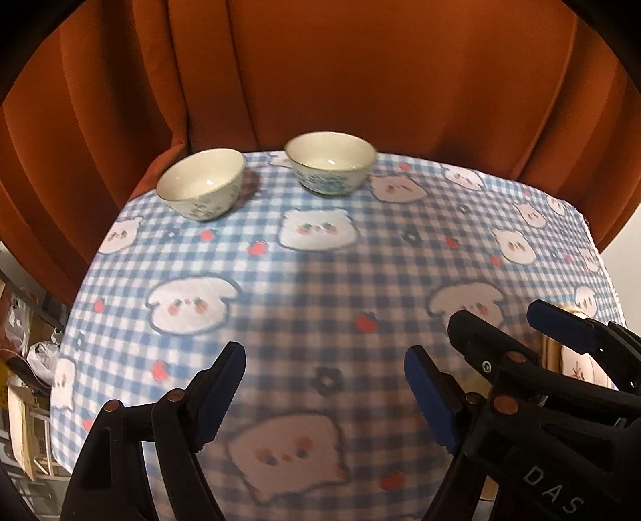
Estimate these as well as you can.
Q: What's the camera-distance offset of the spot at pixel (x=334, y=197) beyond the spot at pixel (x=126, y=321)?
[A] 4.8 inches
[B] 2.4 inches
[C] 1.2 inches
A: A
Q: Give me the range from the camera to the spot at pixel (x=299, y=466).
[A] 1.4 inches
[B] 0.6 inches
[C] 6.6 inches
[D] 3.0 inches
A: C
Q: What's the depth to the spot at pixel (x=295, y=370)?
[A] 8.5 inches
[B] 4.4 inches
A: A
